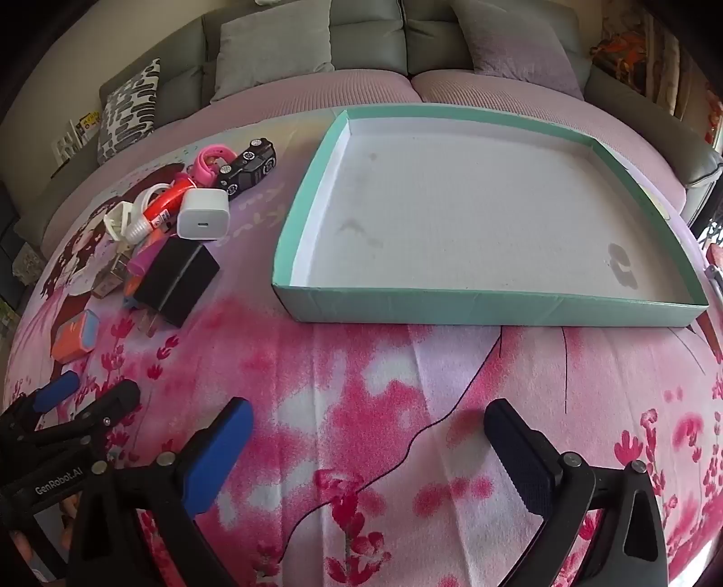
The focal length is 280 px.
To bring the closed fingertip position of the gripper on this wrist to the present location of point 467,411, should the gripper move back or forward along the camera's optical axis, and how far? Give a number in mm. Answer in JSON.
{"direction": "back", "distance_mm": 23}

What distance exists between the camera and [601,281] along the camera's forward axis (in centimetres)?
12.9

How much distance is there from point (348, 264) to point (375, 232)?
0.03 meters

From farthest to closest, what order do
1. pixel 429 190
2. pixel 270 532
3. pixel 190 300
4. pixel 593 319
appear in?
pixel 429 190, pixel 190 300, pixel 593 319, pixel 270 532

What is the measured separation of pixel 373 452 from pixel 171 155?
530mm

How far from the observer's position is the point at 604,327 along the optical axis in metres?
0.12

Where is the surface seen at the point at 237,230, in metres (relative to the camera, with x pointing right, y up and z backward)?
(-0.099, 0.068, -0.189)

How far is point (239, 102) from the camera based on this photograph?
47.2cm

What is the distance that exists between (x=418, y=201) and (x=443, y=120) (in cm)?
13.6

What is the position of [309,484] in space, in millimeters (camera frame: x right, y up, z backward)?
(-23, -66, -95)

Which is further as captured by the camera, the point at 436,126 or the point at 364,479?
the point at 436,126

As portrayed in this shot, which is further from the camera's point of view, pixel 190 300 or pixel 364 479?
pixel 190 300

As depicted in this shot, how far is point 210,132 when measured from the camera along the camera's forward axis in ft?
1.25

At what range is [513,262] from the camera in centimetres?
14.2

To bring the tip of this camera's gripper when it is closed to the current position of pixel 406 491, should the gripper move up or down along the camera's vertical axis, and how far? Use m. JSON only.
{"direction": "down", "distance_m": 0.029}

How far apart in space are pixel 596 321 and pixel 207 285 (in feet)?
0.76

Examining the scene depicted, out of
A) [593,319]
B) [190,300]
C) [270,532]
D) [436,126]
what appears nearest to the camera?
[270,532]

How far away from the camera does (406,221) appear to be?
165mm

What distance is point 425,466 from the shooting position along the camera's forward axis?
0.10m

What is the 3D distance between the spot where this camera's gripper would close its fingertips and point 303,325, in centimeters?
4.7

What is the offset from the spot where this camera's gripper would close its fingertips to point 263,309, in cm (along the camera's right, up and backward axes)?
(-5.7, 4.1, -1.5)

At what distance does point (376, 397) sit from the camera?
0.11 m

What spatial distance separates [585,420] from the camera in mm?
93

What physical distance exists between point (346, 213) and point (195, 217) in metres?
0.11

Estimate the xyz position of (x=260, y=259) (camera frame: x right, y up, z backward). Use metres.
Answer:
(-0.068, 0.038, -0.167)

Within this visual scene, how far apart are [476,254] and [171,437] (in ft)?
0.64

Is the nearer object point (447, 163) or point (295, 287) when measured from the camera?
point (295, 287)
